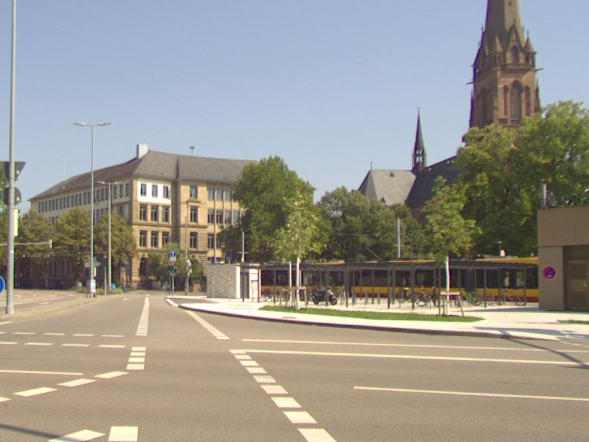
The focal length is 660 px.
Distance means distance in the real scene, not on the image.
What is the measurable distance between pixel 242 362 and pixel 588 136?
230 ft

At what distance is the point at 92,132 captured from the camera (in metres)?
45.3

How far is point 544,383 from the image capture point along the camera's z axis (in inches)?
378

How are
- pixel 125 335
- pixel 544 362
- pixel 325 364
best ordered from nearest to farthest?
pixel 325 364 < pixel 544 362 < pixel 125 335

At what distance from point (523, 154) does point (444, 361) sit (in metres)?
77.7

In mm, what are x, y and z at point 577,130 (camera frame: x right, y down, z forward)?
(28791, -9081, 77602)

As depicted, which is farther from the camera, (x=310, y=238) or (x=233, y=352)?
(x=310, y=238)

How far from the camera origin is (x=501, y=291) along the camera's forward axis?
5102 cm

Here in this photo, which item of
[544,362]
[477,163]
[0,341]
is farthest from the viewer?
[477,163]

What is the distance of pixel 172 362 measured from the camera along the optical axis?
34.4ft

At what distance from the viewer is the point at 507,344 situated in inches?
612

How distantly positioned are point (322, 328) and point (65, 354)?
10.1 metres

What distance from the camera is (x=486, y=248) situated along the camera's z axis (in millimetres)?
79246

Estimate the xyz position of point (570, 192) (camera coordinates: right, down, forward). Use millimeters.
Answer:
(27322, -2716, 75015)

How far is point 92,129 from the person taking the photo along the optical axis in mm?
45312

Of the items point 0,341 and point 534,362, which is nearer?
point 534,362

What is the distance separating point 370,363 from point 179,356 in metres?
3.13

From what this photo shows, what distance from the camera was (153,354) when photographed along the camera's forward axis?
11331 mm

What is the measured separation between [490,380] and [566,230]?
2443cm

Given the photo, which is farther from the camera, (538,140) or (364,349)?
(538,140)

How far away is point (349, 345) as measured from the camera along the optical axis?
13.9 m

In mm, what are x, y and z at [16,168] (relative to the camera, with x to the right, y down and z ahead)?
(-8386, -1596, 18701)

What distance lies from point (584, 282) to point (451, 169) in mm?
54541
